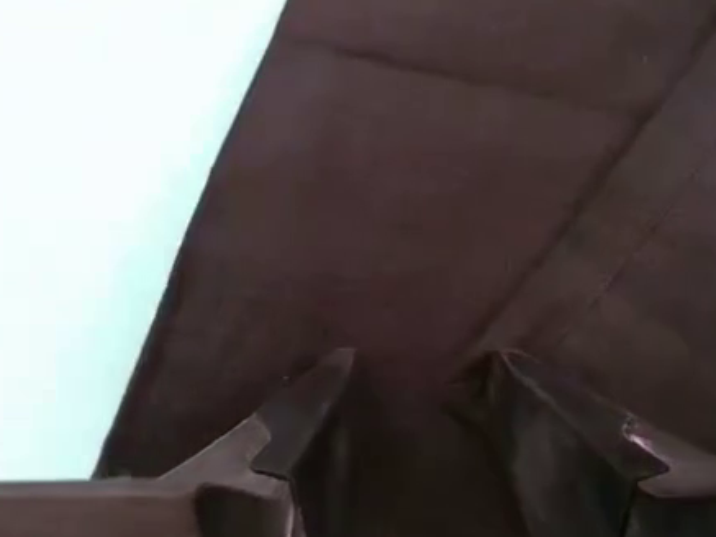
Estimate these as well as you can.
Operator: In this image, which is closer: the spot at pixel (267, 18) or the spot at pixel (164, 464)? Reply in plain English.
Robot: In this photo, of the spot at pixel (267, 18) and the spot at pixel (164, 464), the one closer to the camera is the spot at pixel (164, 464).
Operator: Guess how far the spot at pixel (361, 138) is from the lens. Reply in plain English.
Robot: Measured from the camera, the spot at pixel (361, 138) is 13.1 cm away.
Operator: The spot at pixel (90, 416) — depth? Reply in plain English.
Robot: The spot at pixel (90, 416) sits 13.1 cm from the camera.
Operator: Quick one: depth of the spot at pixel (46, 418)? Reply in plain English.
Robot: In this image, the depth of the spot at pixel (46, 418) is roughly 13.3 cm.
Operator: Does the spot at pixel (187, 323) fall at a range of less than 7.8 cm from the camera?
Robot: No
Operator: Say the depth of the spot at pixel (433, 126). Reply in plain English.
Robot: The camera sees the spot at pixel (433, 126) at a depth of 12.8 cm.
